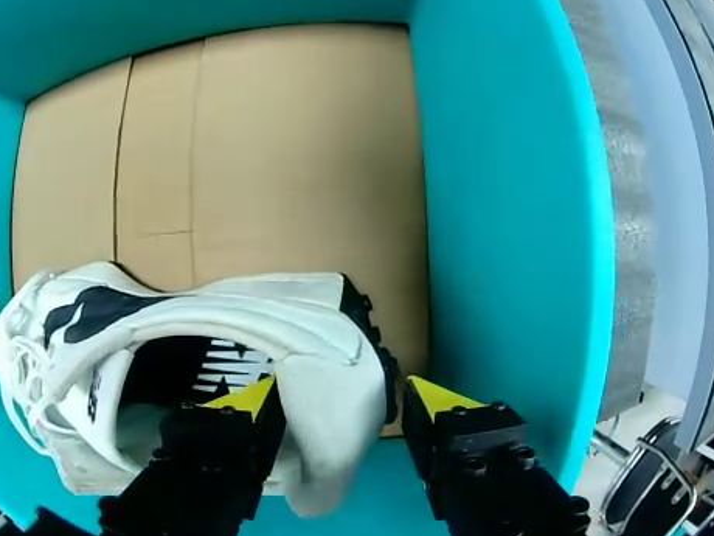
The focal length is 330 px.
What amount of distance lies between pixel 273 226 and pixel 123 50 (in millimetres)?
188

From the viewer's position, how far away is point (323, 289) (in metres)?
0.165

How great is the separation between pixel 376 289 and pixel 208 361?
0.102 meters

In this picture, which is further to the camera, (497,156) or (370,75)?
(370,75)

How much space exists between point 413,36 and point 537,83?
146 millimetres

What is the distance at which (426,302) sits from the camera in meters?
0.195

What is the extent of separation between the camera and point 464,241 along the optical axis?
0.143 meters

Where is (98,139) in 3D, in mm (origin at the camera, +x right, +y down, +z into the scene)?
(-189, -93, 171)

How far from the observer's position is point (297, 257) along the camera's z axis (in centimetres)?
18.7

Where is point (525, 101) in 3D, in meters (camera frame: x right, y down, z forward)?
(0.053, -0.051, 0.083)

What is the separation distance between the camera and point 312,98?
7.19 inches

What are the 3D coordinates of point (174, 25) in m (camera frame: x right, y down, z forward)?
(-0.122, -0.163, 0.150)

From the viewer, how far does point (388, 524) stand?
11.5 centimetres

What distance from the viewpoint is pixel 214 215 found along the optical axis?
0.596 feet

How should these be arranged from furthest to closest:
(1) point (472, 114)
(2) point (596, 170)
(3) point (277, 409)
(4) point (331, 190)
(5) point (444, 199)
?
(4) point (331, 190)
(5) point (444, 199)
(1) point (472, 114)
(3) point (277, 409)
(2) point (596, 170)

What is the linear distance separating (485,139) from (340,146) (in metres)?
0.096

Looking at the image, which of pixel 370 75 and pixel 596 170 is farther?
pixel 370 75

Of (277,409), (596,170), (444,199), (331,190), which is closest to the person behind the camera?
(596,170)

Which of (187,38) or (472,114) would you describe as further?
(187,38)

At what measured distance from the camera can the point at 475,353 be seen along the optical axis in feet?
0.444

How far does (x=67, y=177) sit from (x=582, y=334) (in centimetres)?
30.8

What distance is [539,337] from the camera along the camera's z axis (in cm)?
8.8
